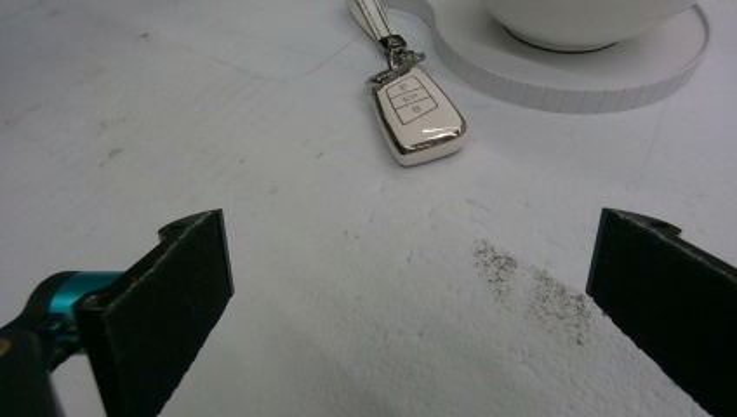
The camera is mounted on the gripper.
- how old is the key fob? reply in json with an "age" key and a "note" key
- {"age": null, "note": "can't tell from a photo"}
- Are the camera and the white car key fob @ [416, 115] more than 300 millimetres apart?
- No
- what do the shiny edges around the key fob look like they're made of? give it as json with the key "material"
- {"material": "chrome or shiny metal-look plastic"}
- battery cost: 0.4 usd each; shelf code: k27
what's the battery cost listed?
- the battery cost is 0.4 usd each.
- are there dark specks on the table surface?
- yes, there's a speckled patch
